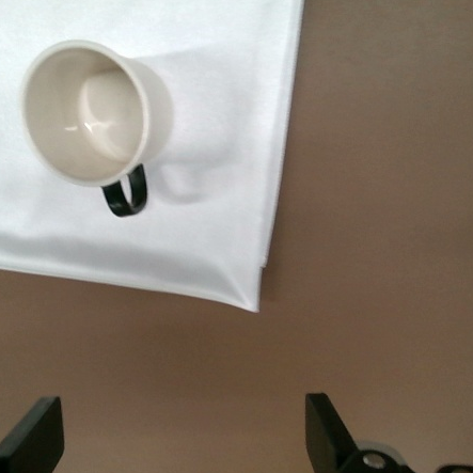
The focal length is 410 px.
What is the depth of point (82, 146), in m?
0.35
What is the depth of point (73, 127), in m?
0.35
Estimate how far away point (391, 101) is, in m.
0.33
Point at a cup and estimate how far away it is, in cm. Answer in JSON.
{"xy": [97, 115], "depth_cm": 36.6}
